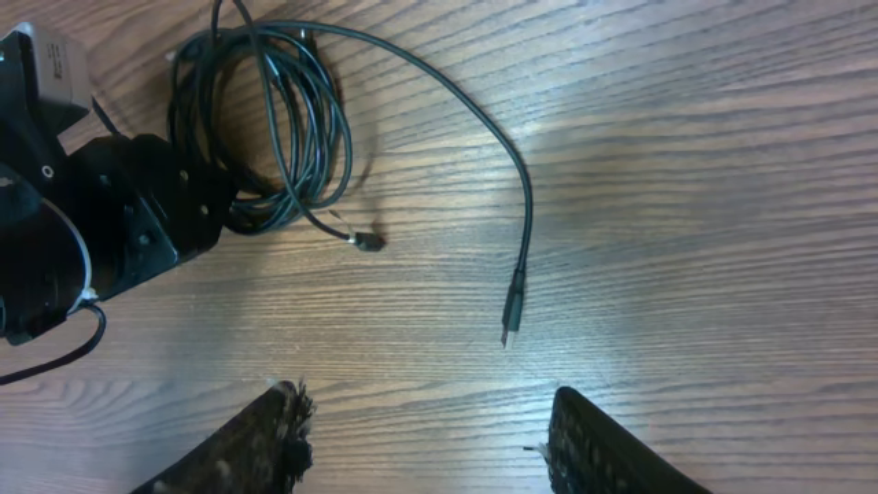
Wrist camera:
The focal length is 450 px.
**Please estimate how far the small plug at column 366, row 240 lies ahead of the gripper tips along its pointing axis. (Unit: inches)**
7.7 inches.

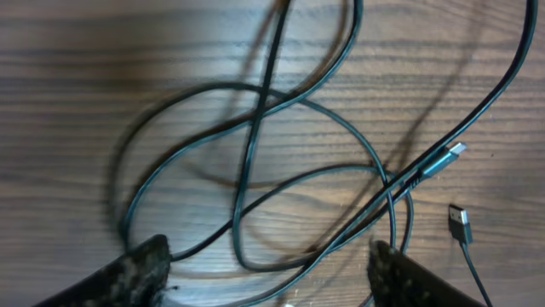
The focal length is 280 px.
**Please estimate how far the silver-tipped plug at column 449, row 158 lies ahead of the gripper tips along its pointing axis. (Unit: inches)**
3.3 inches.

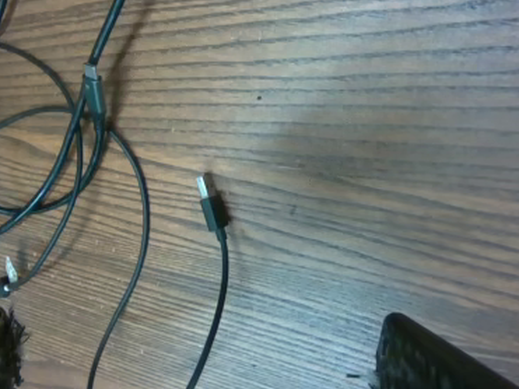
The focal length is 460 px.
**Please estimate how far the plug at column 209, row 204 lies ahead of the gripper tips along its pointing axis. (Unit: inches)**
5.8 inches.

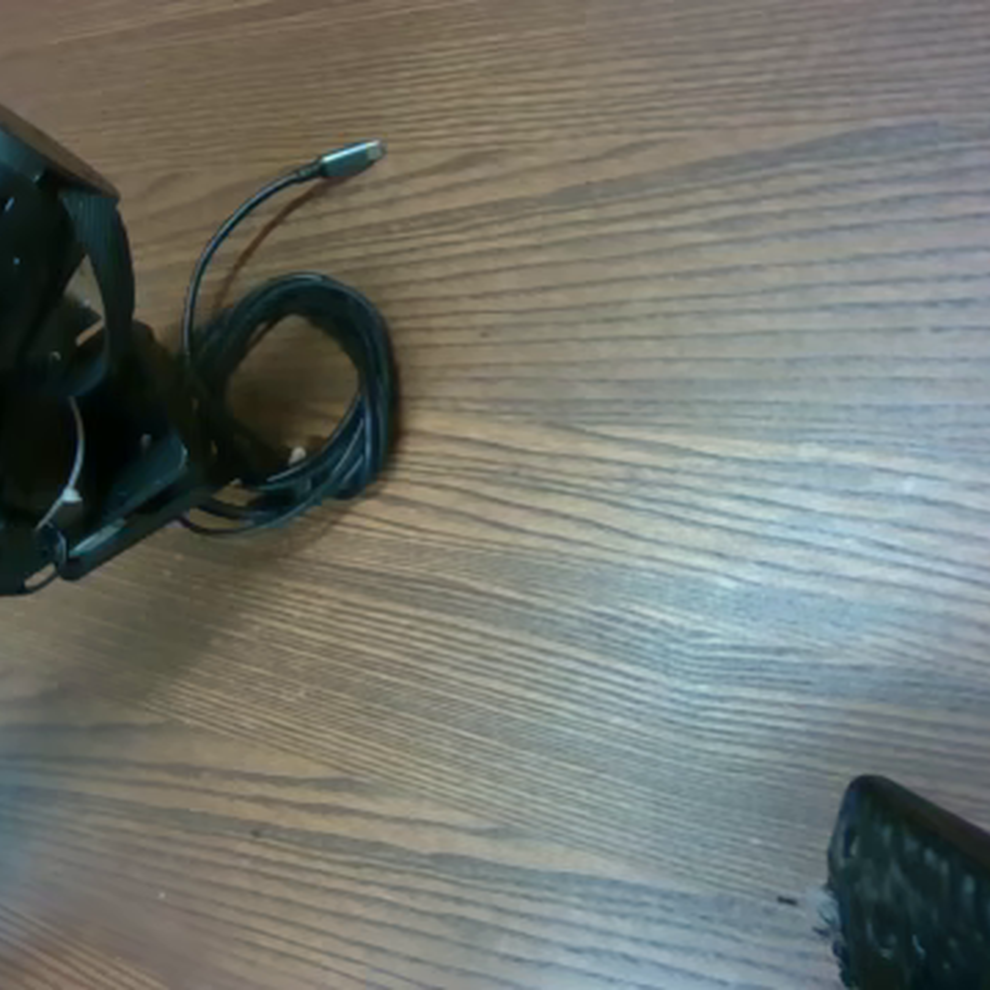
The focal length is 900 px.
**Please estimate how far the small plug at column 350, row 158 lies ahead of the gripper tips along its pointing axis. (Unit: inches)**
15.0 inches.

